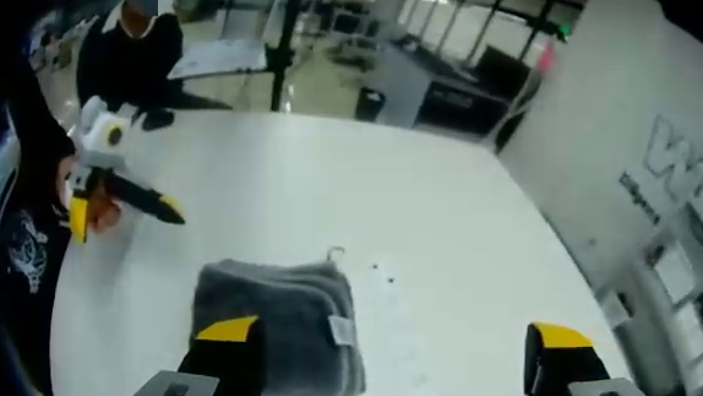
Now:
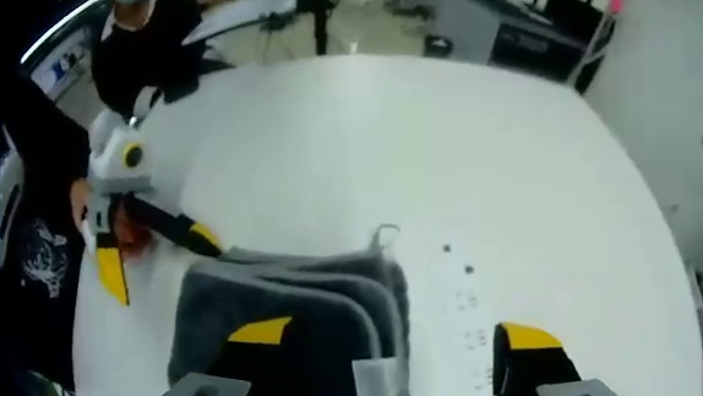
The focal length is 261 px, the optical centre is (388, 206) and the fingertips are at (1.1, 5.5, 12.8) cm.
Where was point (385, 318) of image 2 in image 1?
[344, 305]
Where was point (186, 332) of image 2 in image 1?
[202, 314]
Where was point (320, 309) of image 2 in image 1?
[301, 294]
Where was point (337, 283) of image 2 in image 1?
[308, 280]
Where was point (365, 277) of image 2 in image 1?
[327, 278]
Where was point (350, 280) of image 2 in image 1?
[317, 279]
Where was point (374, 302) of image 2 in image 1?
[336, 293]
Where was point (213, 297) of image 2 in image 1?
[226, 287]
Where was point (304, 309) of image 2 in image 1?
[290, 294]
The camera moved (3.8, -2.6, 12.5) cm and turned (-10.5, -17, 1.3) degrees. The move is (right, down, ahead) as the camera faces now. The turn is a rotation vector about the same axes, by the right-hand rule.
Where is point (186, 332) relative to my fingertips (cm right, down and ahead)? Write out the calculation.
In image 1: (202, 314)
Lens distortion: too large to triangulate
Estimated depth ~ 13.5 cm
Right of the camera ~ -15.3 cm
Down from the camera ~ 9.6 cm
Offset = (right, down, depth) - fingertips = (-15.3, 9.6, 13.5) - (1.1, 5.5, 12.8) = (-16.4, 4.1, 0.7) cm
Is that point where the fingertips would close? no
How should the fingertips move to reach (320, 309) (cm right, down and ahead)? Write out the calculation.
In image 1: (301, 294)
Lens distortion: small
With the camera's turn undone = (301, 294) rotated by (10.5, 17, -1.3) degrees = (385, 241)
Shift in y = 241 - 309 = -68 px
Pixels from centre = 241 - 206 = 35 px
Depth = (focal length * move down - pixels from centre * move ahead) / shift = (261 * (-2.6) - 35 * 12.5) / (-68) = (-678.6 - 437.5) / (-68) = -1116.1 / (-68) = 16.4 cm
Right of the camera ~ -4.7 cm
Down from the camera ~ 7.1 cm
Offset = (right, down, depth) - fingertips = (-4.7, 7.1, 16.4) - (1.1, 5.5, 12.8) = (-5.8, 1.6, 3.6) cm
Is that point where the fingertips would close? no
